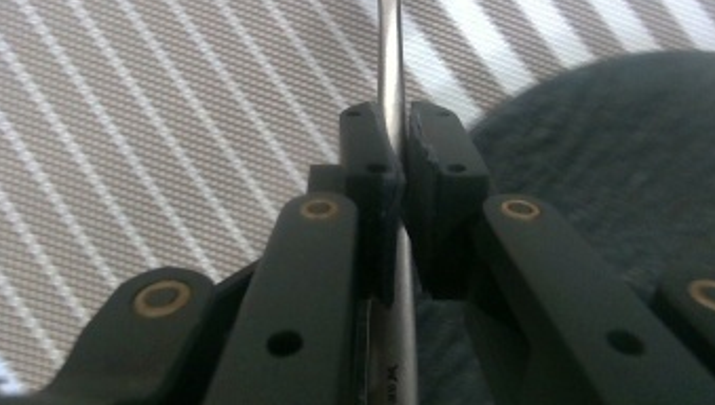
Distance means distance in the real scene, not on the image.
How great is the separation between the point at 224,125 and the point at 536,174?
0.315 feet

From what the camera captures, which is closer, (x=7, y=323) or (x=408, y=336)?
(x=408, y=336)

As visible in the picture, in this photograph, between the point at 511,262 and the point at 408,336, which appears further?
the point at 408,336

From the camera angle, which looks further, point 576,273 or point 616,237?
point 616,237

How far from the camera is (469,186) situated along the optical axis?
3.18 inches

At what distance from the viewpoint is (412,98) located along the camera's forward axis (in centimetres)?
14.9

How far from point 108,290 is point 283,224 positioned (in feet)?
0.305

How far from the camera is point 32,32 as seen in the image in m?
0.143

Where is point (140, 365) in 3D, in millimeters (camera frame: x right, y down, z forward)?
(-25, 19, 54)

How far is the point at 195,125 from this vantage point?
14.4cm

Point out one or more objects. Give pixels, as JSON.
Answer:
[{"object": "metal fork", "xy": [391, 60]}]

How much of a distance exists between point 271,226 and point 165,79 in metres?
0.058

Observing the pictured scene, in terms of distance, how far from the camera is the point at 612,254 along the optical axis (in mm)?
135

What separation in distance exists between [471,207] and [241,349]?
0.047m

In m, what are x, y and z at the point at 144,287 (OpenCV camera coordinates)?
(-0.030, 0.012, 0.066)

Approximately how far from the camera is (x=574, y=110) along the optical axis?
0.129 metres

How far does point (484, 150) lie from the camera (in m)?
0.125

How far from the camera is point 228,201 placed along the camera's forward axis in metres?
0.143
